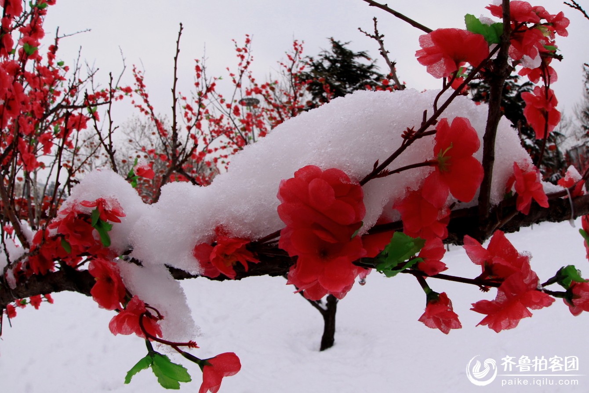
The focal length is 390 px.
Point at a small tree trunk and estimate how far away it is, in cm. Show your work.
Location: (329, 323)
Edges: (325, 349), (332, 295)
Apparent size = √((332 - 325)² + (349 - 295)²) = 54 px
Physical size ≈ 35.0 cm
Distance = focal length · physical size / apparent size = 390 · 35.0 / 54 = 252.8 cm
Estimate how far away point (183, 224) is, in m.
0.606
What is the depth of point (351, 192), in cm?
47.6
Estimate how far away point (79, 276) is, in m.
0.768
